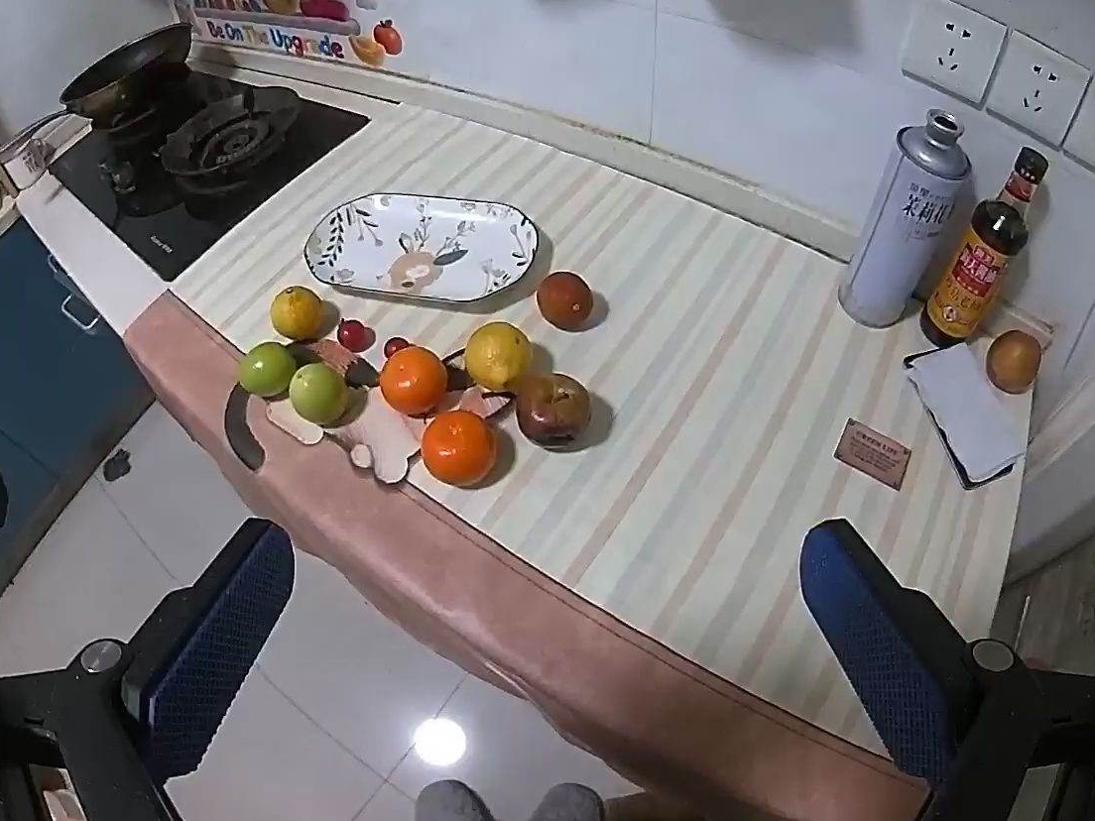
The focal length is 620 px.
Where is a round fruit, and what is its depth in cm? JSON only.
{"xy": [459, 442], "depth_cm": 50.7}
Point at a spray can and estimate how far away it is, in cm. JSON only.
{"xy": [927, 174], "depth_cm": 45.2}
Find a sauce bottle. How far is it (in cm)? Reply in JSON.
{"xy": [999, 231], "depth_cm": 46.0}
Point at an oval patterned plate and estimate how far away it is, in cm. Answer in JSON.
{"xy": [399, 245], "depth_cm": 71.0}
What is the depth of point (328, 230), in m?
0.714
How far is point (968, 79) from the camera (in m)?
0.430
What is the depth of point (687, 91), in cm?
64.9
